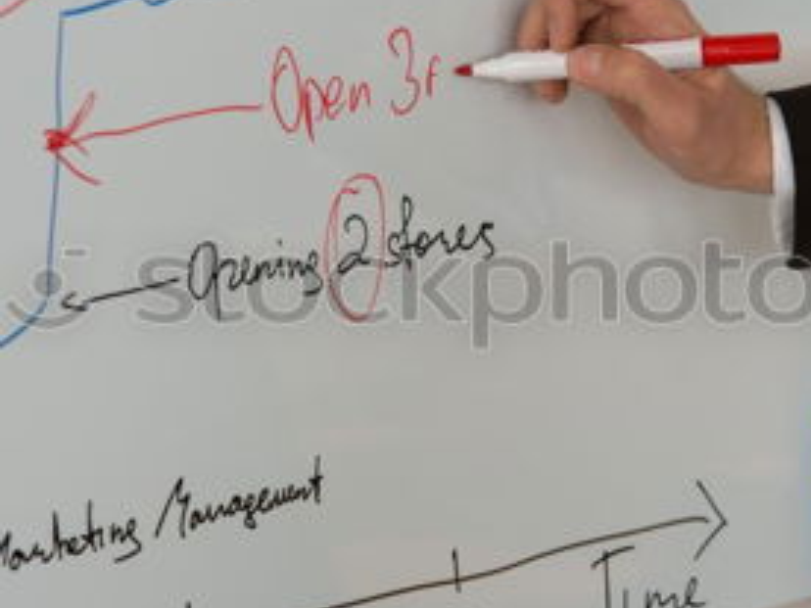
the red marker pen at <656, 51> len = 0.142 metres
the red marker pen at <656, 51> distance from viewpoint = 1.057 metres
